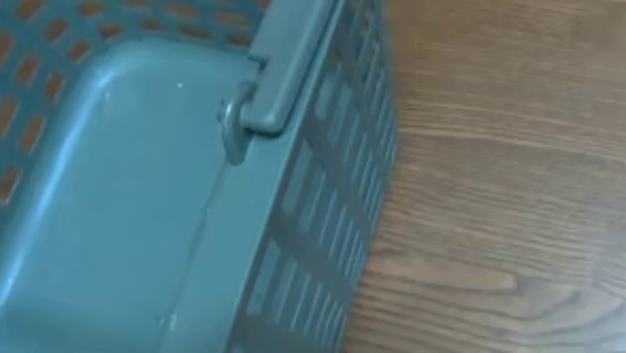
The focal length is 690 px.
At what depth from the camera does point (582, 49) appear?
0.46 meters

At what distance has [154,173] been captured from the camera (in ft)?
1.59

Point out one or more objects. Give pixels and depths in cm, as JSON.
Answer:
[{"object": "grey basket", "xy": [88, 141], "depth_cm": 50.2}]

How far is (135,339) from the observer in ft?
1.46

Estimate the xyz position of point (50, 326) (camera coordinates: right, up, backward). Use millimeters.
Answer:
(-157, -92, -457)

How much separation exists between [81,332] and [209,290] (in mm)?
314

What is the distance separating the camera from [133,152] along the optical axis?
493mm

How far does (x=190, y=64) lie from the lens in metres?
0.50

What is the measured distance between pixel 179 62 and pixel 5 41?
10.9 centimetres

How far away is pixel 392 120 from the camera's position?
39.6cm

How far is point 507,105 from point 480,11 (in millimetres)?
77

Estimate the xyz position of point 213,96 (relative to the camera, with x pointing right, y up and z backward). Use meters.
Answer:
(-0.064, 0.054, -0.494)

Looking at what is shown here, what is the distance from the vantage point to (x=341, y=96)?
0.885 feet

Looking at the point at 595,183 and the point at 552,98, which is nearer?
the point at 595,183

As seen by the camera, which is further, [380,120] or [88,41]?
[88,41]

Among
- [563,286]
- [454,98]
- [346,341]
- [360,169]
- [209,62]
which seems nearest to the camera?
[360,169]

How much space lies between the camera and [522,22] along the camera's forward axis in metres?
0.47

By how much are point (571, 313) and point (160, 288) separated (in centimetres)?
25.4
